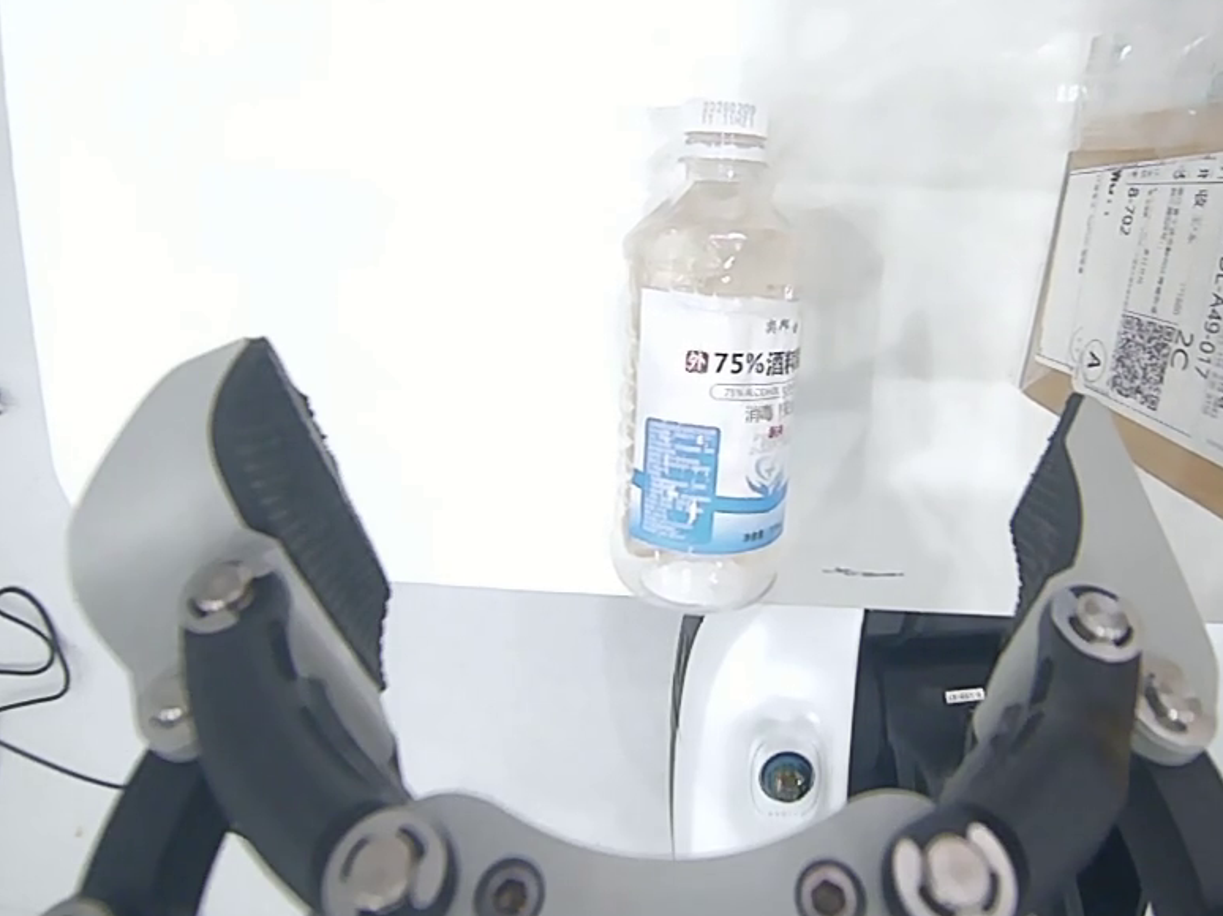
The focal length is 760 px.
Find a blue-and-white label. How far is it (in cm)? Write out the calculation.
Pixel: (714, 367)
Opposite edges: (706, 552), (722, 298)
Span in the image = √((722 − 706)² + (552 − 298)²) = 255 px
True span ≈ 8.7 cm
Depth = focal length × true span / span in the image = 760 × 8.7 / 255 = 25.9 cm
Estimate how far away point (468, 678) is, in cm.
103.0
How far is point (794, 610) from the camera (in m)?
0.349
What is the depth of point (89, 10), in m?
0.277
